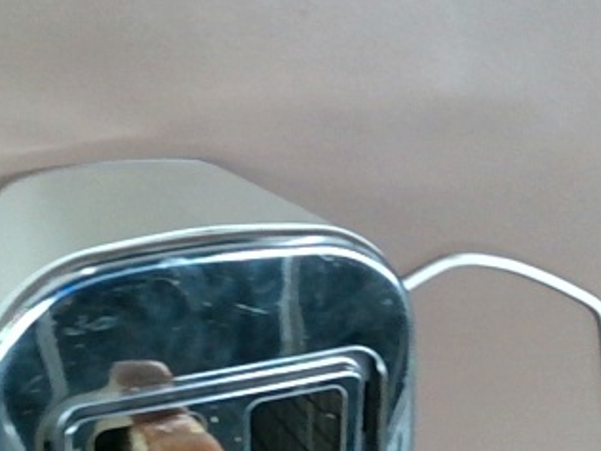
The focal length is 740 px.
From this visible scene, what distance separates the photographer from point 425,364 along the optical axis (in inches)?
19.64

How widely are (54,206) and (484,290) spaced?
1.042 ft

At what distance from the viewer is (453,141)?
1.526 ft

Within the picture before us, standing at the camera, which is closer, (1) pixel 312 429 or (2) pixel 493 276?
(1) pixel 312 429

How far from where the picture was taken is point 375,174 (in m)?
0.448

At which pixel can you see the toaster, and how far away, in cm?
(71, 250), 21.9 cm

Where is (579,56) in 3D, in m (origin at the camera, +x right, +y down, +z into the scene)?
(0.178, -0.107, 0.489)

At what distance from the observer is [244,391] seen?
0.238 metres

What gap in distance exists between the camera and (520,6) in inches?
18.18

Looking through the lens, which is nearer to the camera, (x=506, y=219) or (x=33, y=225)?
(x=33, y=225)

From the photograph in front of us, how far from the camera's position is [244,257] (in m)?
0.229

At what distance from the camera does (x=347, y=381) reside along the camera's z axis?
0.836 ft

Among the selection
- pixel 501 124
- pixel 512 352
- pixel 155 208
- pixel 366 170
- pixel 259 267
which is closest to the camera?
pixel 259 267

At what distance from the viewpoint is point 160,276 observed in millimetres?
219

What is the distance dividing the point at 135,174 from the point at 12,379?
0.147m

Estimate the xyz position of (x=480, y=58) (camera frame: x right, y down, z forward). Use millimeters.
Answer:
(108, -99, 459)

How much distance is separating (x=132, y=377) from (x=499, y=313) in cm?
34.9

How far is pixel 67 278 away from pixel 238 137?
21.0cm
